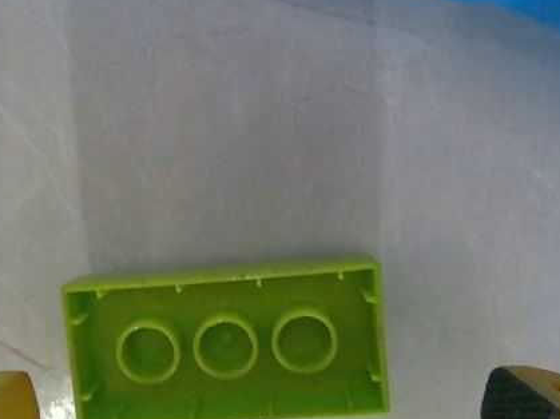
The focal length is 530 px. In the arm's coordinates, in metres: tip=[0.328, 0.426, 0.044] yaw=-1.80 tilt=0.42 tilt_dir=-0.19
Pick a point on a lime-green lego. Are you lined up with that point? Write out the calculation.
Lime-green lego: at (261, 344)
Going straight down, the gripper lands at: (262, 368)
Error right in the picture: about 0.000 m
Error up in the picture: about 0.005 m
Picture right, in the arm's axes = (cos(yaw), sin(yaw)) = (cos(-1.80), sin(-1.80)) = (-0.227, -0.974)
Picture up, in the arm's axes = (-sin(yaw), cos(yaw)) = (0.974, -0.227)
Move = error right * picture right + error up * picture up = 0.000 * (-0.227, -0.974) + 0.005 * (0.974, -0.227) = (0.005, -0.001) m
Target = tip + move = (0.328, 0.426) + (0.005, -0.001) = (0.333, 0.425) m
Length of the move = sqrt(0.005^2 + (-0.001)^2) = 0.005 m
Lined up (within 0.02 m)? 0.005 < 0.02, so yes
